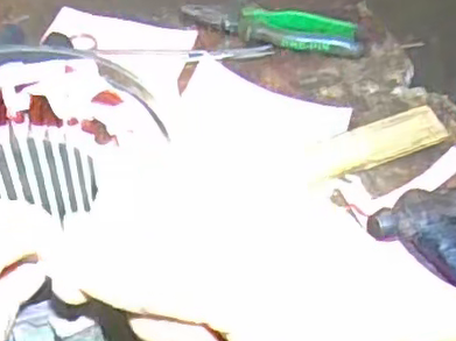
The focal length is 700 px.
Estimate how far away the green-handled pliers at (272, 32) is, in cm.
74.0
